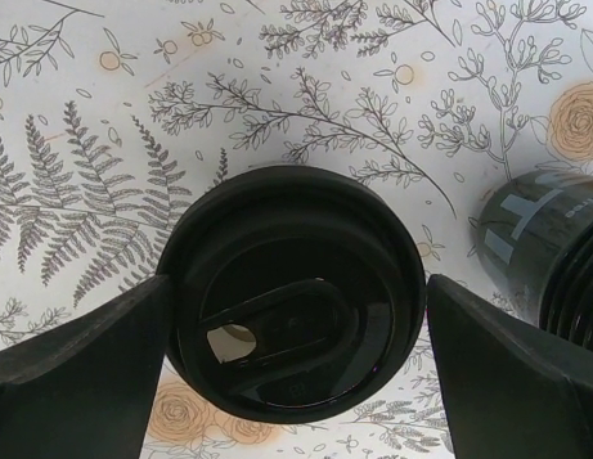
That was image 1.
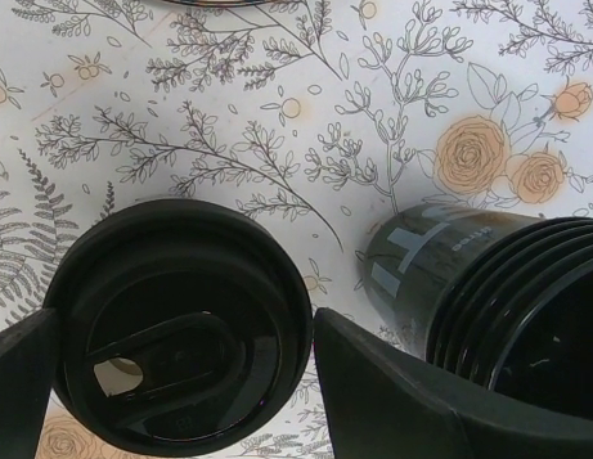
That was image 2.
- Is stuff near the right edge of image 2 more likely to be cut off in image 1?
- yes
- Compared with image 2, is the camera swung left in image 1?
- yes
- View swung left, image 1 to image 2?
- no
